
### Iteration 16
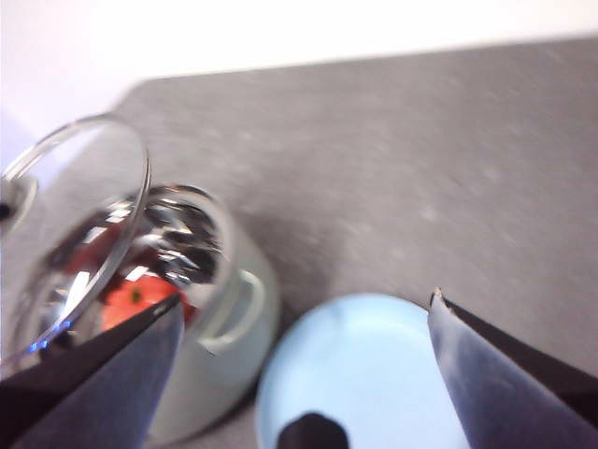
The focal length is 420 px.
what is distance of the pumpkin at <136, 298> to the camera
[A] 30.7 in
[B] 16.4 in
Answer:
[B]

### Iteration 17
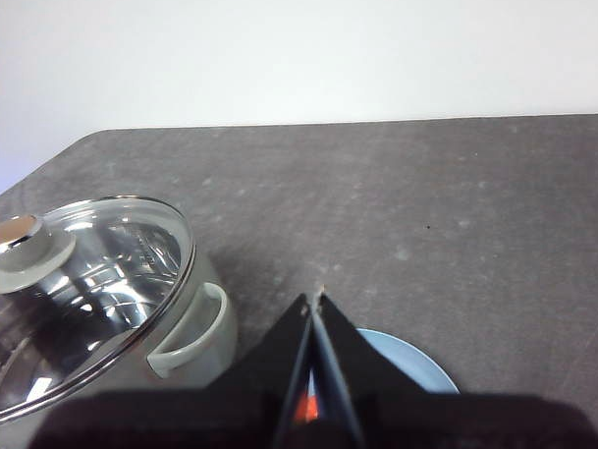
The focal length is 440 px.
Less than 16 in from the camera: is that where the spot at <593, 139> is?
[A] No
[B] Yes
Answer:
[A]
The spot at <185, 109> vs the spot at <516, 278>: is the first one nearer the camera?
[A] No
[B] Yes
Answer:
[A]
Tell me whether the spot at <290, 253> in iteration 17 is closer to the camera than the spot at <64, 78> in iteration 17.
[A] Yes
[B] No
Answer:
[A]
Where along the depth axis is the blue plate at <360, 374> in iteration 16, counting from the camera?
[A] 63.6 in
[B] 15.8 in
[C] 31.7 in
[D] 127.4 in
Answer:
[B]
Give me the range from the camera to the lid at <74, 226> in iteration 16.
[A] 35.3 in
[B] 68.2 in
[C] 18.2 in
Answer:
[C]
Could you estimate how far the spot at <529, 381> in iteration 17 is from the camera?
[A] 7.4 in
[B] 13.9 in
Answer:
[B]
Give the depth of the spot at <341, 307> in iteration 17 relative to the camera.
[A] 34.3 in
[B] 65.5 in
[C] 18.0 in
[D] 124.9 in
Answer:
[C]
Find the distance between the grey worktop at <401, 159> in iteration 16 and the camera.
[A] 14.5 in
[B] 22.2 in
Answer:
[B]
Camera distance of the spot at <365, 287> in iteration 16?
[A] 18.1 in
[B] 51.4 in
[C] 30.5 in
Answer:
[A]
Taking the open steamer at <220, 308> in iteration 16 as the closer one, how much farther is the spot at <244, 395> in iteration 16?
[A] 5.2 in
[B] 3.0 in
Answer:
[B]
